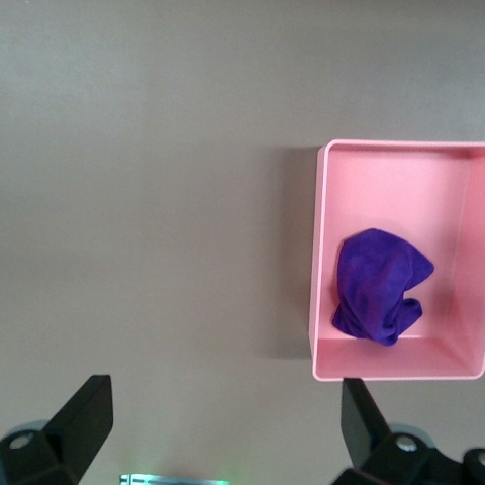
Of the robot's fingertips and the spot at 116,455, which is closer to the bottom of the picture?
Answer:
The spot at 116,455
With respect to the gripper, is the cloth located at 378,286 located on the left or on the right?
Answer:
Right
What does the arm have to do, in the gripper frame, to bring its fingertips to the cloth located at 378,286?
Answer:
Right: 7.2 inches, then down: 1.7 inches, then forward: 14.9 inches
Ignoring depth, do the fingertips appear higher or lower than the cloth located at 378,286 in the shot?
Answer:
Lower
